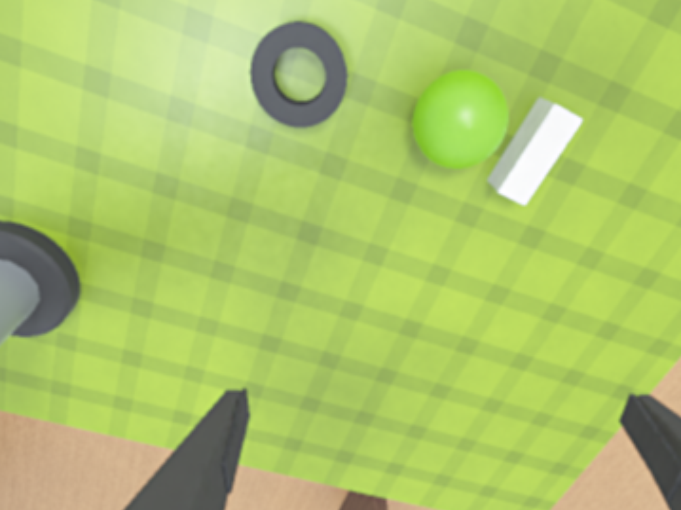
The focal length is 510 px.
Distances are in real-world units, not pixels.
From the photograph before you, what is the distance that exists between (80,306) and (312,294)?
183 mm

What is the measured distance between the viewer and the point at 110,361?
425mm

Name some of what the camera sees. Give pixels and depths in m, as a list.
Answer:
- block (533, 150): 0.327 m
- ball (460, 120): 0.293 m

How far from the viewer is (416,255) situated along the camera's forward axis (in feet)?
1.276

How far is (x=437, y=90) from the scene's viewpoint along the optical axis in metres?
0.302

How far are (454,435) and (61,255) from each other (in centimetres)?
36.9

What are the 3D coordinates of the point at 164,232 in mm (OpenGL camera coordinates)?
(-129, 15, -377)

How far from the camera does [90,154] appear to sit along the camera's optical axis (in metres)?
0.353

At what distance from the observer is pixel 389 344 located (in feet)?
1.389

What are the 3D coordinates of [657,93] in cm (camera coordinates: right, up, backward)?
(20.8, 10.4, -34.3)

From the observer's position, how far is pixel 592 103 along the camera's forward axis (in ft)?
1.132

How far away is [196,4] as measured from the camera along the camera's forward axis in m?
0.318

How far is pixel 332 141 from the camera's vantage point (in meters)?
0.352
